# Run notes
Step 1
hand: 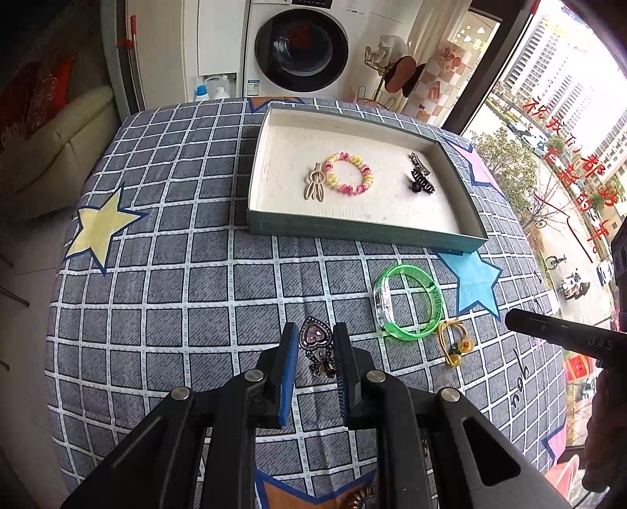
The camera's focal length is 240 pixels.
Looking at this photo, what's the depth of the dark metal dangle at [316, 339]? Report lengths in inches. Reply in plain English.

The dark metal dangle at [316, 339] sits 4.8 inches from the camera.

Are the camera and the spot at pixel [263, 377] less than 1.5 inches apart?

Nope.

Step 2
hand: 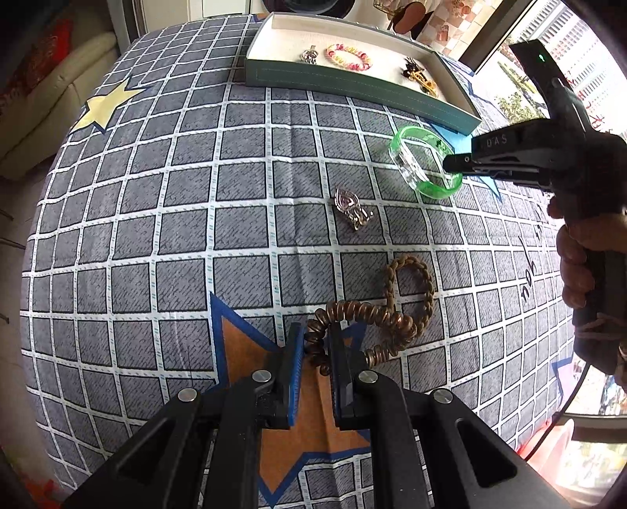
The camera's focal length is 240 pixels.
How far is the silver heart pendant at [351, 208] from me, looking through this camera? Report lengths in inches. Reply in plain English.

The depth at the silver heart pendant at [351, 208] is 6.8 inches.

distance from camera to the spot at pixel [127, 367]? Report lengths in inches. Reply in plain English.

The range from the camera to the spot at pixel [127, 367] is 4.7 inches.

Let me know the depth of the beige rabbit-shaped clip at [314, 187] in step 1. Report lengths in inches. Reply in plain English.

The beige rabbit-shaped clip at [314, 187] in step 1 is at a depth of 10.4 inches.

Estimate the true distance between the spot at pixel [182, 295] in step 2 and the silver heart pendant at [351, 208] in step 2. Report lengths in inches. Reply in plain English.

The estimated distance from the silver heart pendant at [351, 208] in step 2 to the spot at pixel [182, 295] in step 2 is 5.2 inches.

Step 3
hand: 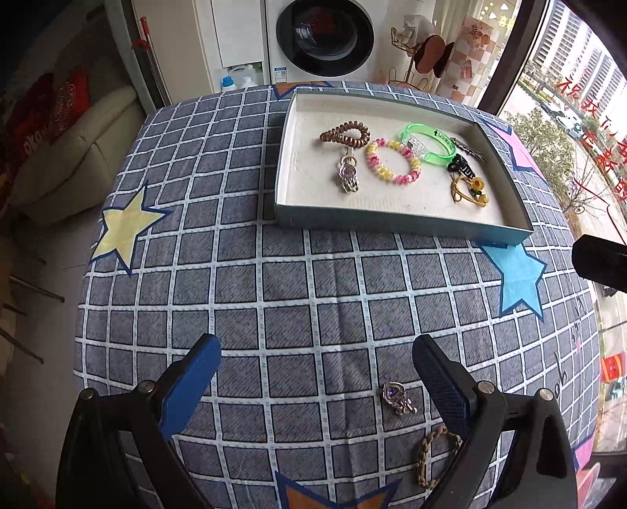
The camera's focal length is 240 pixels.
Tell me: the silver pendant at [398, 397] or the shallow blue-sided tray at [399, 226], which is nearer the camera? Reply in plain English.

In this photo, of the silver pendant at [398, 397] and the shallow blue-sided tray at [399, 226], the one closer to the camera is the silver pendant.

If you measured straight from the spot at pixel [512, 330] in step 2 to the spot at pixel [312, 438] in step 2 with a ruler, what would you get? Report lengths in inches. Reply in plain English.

distance from the spot at pixel [512, 330] in step 2 to the spot at pixel [312, 438] in step 2 is roughly 8.7 inches

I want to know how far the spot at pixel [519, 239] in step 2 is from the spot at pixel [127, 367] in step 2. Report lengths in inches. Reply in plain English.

As the crow flies, the spot at pixel [519, 239] in step 2 to the spot at pixel [127, 367] in step 2 is 16.1 inches.

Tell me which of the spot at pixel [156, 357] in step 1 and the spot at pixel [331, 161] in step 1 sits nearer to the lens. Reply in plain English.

Of the spot at pixel [156, 357] in step 1 and the spot at pixel [331, 161] in step 1, the camera is closer to the spot at pixel [156, 357] in step 1.

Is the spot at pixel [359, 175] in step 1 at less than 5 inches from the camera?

Nope.

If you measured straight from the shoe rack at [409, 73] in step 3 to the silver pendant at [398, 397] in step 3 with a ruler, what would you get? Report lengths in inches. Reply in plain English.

The straight-line distance between the shoe rack at [409, 73] in step 3 and the silver pendant at [398, 397] in step 3 is 60.0 inches.

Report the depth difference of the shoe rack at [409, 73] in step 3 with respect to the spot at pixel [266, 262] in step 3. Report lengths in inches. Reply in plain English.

Taking the spot at pixel [266, 262] in step 3 as the reference, the shoe rack at [409, 73] in step 3 is farther away by 30.1 inches.

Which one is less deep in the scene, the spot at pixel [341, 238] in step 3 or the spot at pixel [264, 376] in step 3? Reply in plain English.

From the camera's viewpoint, the closer of the spot at pixel [341, 238] in step 3 and the spot at pixel [264, 376] in step 3 is the spot at pixel [264, 376] in step 3.

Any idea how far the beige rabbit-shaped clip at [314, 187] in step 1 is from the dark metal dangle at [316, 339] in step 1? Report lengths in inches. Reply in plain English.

Measured point to point, the beige rabbit-shaped clip at [314, 187] in step 1 and the dark metal dangle at [316, 339] in step 1 are 7.5 inches apart.

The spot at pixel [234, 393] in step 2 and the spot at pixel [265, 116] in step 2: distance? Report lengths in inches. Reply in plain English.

Taking depth into account, the spot at pixel [234, 393] in step 2 and the spot at pixel [265, 116] in step 2 are 8.4 inches apart.

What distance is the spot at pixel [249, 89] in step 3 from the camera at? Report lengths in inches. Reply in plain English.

Relative to the camera, the spot at pixel [249, 89] in step 3 sits at a depth of 12.9 inches.

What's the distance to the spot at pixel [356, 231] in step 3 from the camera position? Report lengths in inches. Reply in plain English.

The camera is separated from the spot at pixel [356, 231] in step 3 by 8.7 inches.

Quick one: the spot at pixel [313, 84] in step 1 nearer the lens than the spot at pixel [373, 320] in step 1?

Nope.

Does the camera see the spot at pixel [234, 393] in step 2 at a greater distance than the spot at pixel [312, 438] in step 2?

Nope.

